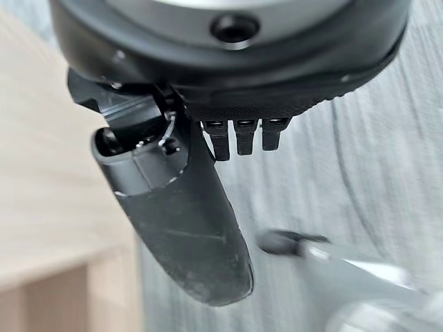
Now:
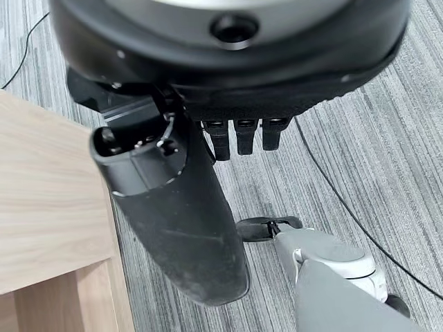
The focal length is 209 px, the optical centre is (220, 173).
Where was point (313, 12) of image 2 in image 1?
on the gripper
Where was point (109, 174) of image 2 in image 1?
on the gripper
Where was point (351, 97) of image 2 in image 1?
[408, 126]
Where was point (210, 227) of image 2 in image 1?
on the gripper
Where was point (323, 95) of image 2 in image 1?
on the gripper
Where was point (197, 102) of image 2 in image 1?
on the gripper
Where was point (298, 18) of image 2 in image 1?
on the gripper
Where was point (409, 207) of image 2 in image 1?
out of view
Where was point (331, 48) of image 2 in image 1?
on the gripper
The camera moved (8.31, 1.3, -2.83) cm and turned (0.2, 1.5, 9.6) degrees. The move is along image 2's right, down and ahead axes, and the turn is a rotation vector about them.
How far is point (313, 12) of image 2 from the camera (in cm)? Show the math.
Same point in image 1: it moves with the camera, so can't triangulate
Depth by eye: about 4.1 cm
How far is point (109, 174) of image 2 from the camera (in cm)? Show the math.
Same point in image 1: it moves with the camera, so can't triangulate
Depth by eye: about 5.9 cm
